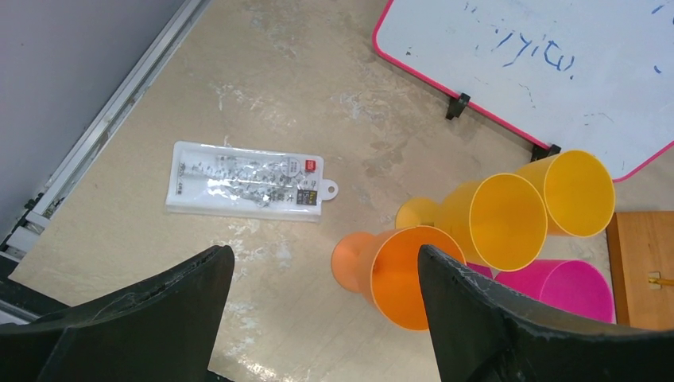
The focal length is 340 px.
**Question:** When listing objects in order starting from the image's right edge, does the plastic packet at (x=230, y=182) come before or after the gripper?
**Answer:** After.

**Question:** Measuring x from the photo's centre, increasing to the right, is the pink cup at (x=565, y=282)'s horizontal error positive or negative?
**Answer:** Positive.

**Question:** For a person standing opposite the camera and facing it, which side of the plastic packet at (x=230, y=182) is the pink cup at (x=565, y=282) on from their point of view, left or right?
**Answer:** Left.

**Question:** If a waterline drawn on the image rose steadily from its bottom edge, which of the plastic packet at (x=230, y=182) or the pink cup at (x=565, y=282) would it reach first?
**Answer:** The pink cup.

